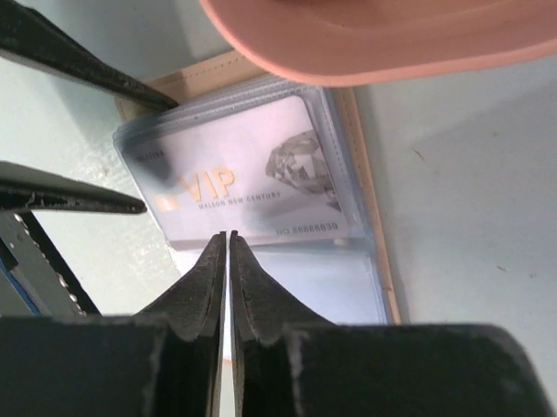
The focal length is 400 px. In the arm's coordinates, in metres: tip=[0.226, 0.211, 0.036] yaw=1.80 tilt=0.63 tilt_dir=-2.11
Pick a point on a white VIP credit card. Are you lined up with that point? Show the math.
White VIP credit card: at (231, 174)
Going straight down, the gripper lands at: (242, 225)
Error right in the image: about -0.005 m
Error up in the image: about 0.023 m
Image right, in the arm's axes = (cos(yaw), sin(yaw)) = (cos(1.80), sin(1.80)) = (-0.227, 0.974)
Image up, in the arm's axes = (-sin(yaw), cos(yaw)) = (-0.974, -0.227)
Move = error right * image right + error up * image up = -0.005 * (-0.227, 0.974) + 0.023 * (-0.974, -0.227) = (-0.021, -0.010) m
Goal = tip + move = (0.226, 0.211) + (-0.021, -0.010) = (0.205, 0.201) m
Distance to move = sqrt((-0.021)^2 + (-0.010)^2) = 0.023 m
Lined up (within 0.02 m)? 0.023 >= 0.02, so no
